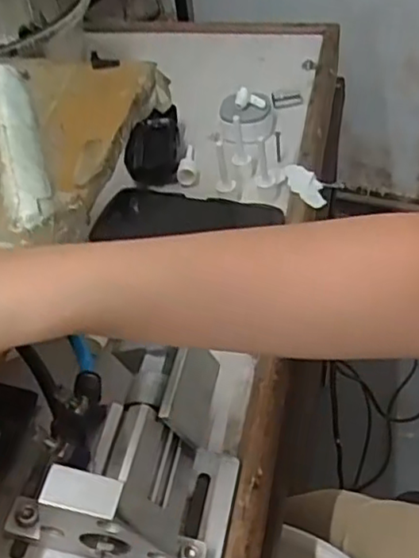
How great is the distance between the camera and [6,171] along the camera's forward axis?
39.3cm

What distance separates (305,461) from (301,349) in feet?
2.176

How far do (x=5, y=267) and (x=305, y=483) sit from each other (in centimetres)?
76.0

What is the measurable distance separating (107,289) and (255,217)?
1.166 feet

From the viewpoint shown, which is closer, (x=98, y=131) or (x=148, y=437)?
(x=148, y=437)

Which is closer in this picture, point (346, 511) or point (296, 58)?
point (346, 511)

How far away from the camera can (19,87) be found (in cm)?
46.2

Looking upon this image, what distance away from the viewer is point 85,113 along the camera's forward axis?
44.2 cm

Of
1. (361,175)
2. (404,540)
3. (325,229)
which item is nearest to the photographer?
(325,229)

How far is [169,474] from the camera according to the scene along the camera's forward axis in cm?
34.1

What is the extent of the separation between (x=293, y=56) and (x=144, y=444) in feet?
2.093

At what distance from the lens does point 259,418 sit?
427mm

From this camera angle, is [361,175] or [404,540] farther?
[361,175]

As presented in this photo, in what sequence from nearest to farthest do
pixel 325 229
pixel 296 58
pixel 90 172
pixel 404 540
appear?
pixel 325 229 < pixel 90 172 < pixel 404 540 < pixel 296 58

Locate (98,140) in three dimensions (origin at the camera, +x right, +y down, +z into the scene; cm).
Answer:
(-7.0, -8.8, 42.5)

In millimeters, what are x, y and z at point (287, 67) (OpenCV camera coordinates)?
(100, -263, 815)

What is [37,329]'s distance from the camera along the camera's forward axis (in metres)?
0.263

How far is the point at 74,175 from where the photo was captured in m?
0.402

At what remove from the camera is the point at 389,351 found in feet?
1.021

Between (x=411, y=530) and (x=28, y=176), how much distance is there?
1.447 ft

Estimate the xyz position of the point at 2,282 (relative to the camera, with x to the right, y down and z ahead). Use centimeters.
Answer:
(-8.1, 0.2, 25.7)

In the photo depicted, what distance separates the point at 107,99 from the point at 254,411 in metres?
0.235

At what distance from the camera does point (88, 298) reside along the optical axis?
0.260 metres
